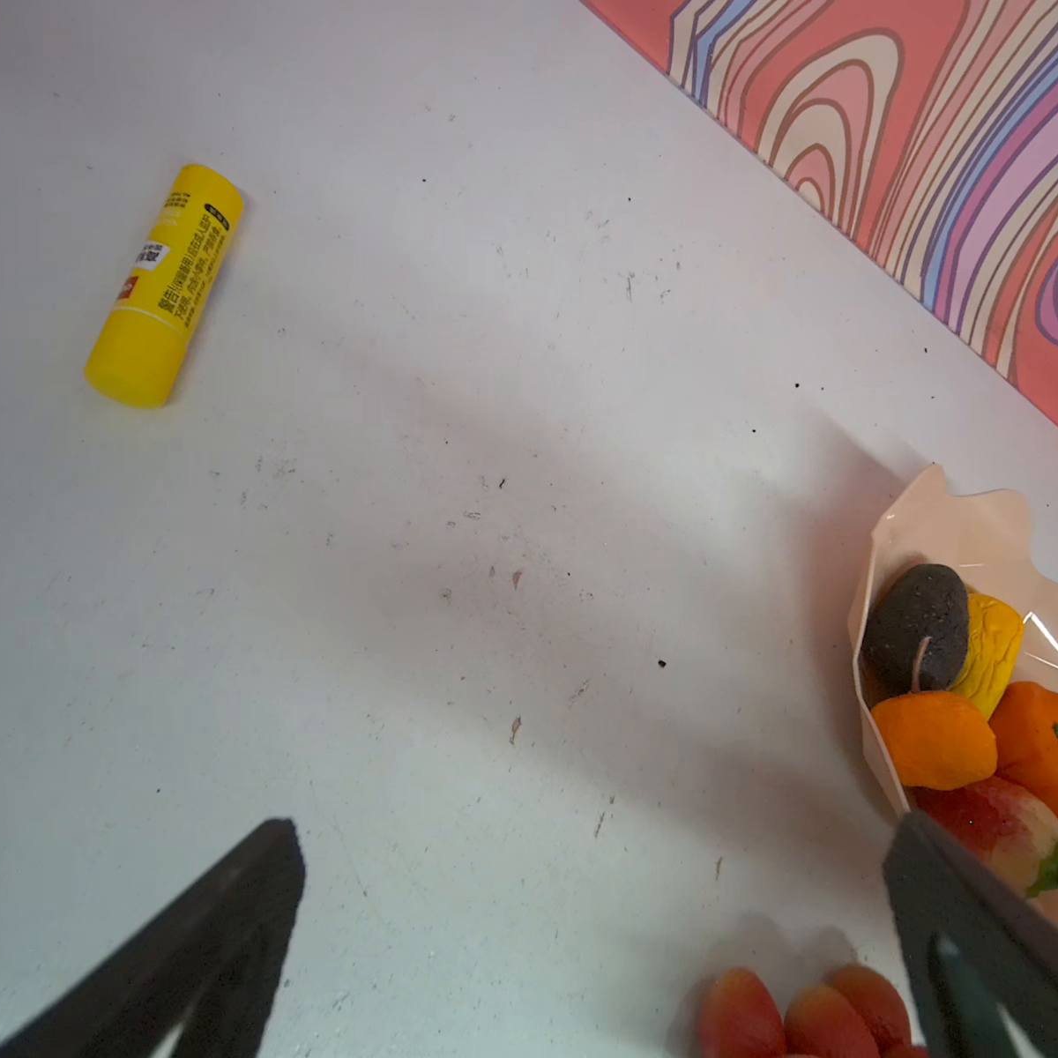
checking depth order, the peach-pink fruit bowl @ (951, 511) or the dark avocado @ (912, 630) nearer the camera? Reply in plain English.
The dark avocado is nearer the lens.
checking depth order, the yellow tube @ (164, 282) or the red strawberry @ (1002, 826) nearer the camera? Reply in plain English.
The yellow tube is nearer the lens.
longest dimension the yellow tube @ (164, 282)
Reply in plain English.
Roughly 0.099 m.
